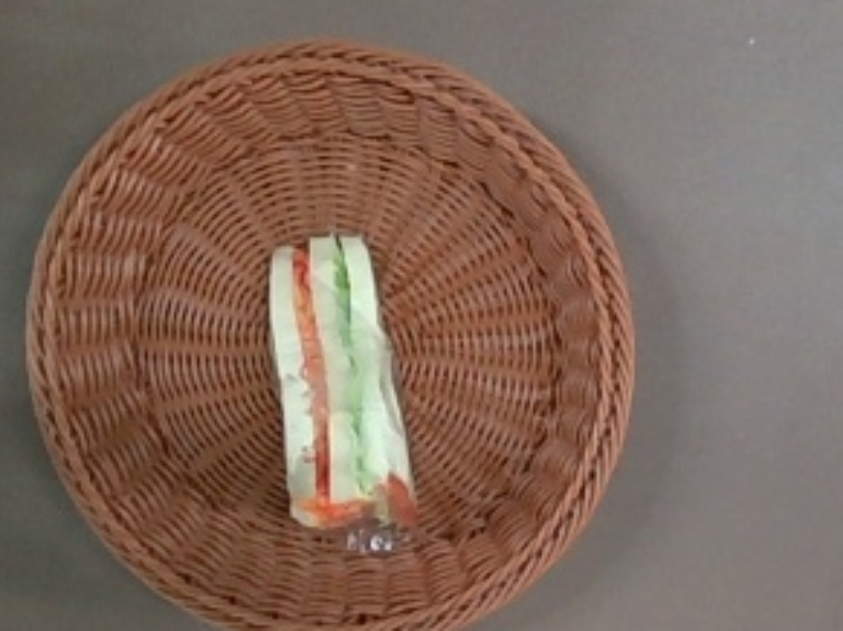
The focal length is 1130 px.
Suppose a drawer is sized exactly for the sandwich. Could the basket at pixel 505,189 go in it? no
Which of the sandwich or the basket at pixel 505,189 would leave more free room in a box after being packed? the sandwich
